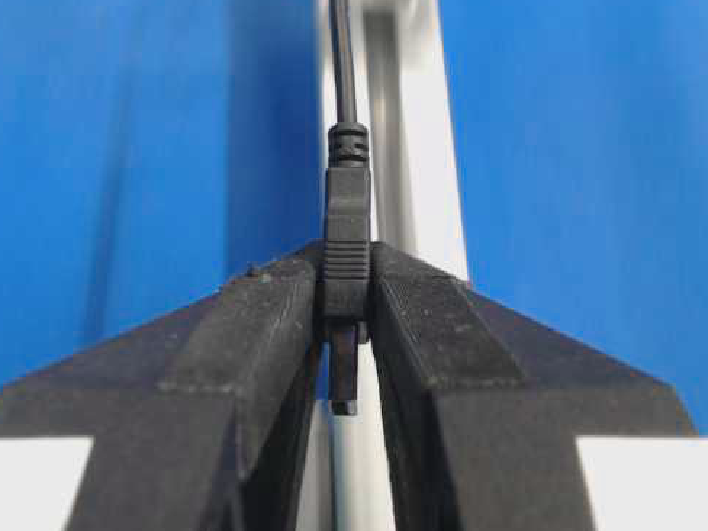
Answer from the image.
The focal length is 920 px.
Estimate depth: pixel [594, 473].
0.067m
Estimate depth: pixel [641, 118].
0.244m
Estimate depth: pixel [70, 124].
0.228m
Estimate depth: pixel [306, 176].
0.228m
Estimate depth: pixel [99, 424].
0.071m
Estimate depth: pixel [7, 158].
0.223m
